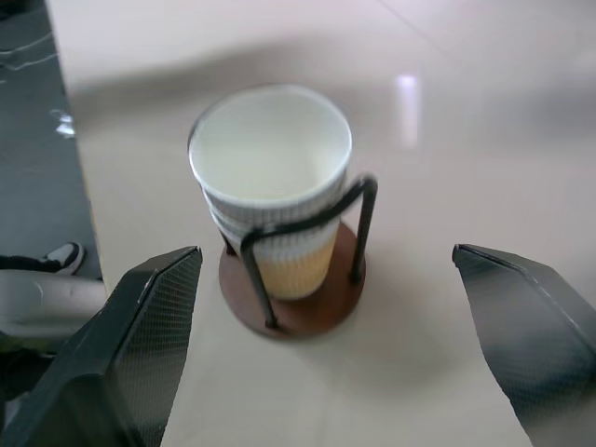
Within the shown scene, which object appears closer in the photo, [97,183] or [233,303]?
[233,303]

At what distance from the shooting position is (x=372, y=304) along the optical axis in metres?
0.248

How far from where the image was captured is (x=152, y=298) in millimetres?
70

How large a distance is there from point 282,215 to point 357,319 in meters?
0.125

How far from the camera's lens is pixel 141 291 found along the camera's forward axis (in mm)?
70

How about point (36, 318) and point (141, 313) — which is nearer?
point (141, 313)

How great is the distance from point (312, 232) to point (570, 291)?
0.102 metres

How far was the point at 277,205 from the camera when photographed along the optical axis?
141 millimetres

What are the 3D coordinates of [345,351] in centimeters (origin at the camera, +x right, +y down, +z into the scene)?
(3.3, 8.0, 23.3)

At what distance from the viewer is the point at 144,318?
0.217ft

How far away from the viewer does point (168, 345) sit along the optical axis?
7.7cm

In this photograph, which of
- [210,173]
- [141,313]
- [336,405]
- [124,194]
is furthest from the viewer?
[124,194]

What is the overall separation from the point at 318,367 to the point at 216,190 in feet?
0.452

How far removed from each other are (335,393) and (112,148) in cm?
29.1

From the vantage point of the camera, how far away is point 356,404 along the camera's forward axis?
21.5 cm

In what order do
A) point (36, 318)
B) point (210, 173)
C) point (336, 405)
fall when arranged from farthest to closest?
1. point (36, 318)
2. point (336, 405)
3. point (210, 173)

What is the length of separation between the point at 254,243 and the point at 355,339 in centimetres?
11.4

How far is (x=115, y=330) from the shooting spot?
6.2cm

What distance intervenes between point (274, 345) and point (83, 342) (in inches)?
7.34

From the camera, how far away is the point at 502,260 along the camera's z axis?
82 mm

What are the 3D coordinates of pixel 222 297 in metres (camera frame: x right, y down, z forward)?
(-0.049, 0.050, 0.255)

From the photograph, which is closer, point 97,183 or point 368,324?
point 368,324

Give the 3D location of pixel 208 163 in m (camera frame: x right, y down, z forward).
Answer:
(-0.037, -0.027, 0.158)
